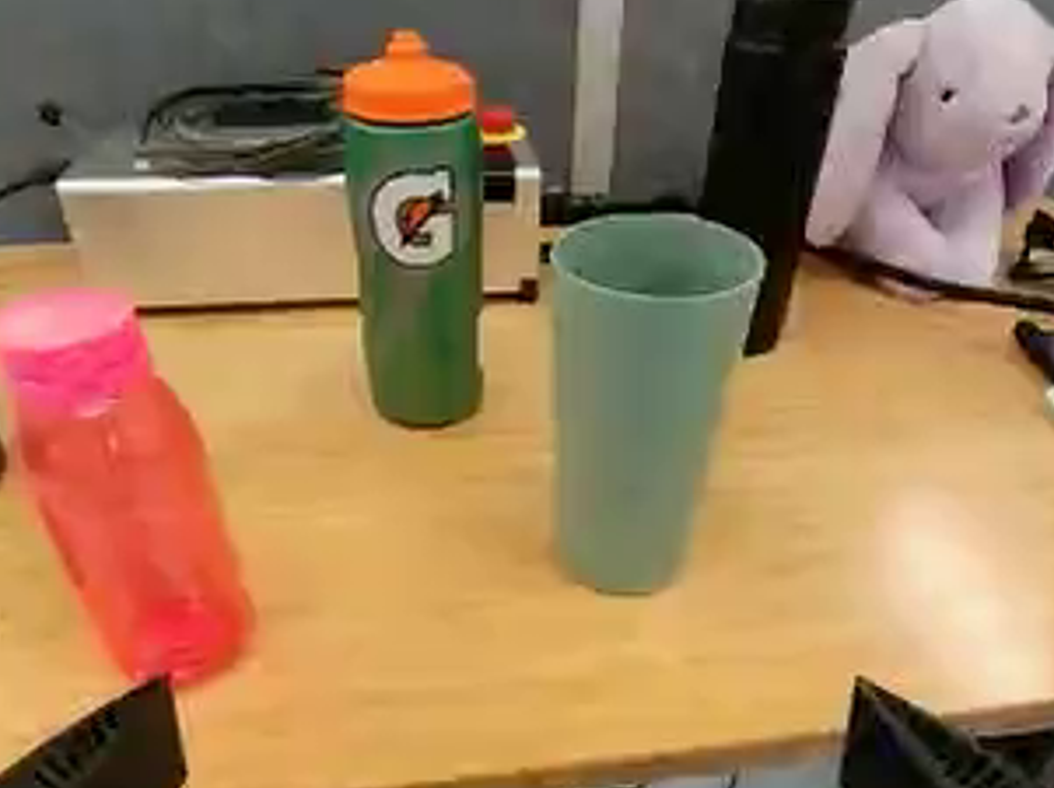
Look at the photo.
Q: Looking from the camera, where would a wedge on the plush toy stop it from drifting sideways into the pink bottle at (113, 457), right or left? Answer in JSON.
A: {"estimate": "left"}
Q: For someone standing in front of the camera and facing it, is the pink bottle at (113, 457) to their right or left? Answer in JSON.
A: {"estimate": "right"}
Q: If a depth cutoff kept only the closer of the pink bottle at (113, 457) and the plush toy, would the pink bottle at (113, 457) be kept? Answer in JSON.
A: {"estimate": "yes"}
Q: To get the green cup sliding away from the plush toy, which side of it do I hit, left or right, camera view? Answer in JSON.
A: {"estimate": "right"}
